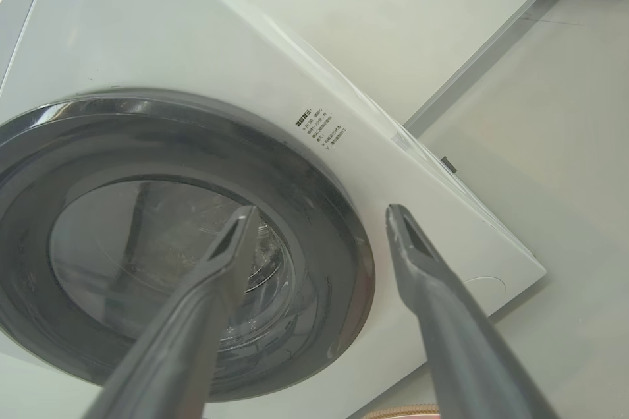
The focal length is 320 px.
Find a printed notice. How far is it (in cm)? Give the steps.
Position in the image: (317, 123)
Opposite edges: (304, 112), (338, 139)
Size in the image = √((338 - 304)² + (139 - 112)²) = 43 px
True size ≈ 4.8 cm
Depth = focal length × true size / size in the image = 320 × 4.8 / 43 = 35.7 cm
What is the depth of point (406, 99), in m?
0.974
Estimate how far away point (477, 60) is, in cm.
103.3
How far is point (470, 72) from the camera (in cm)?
103.9
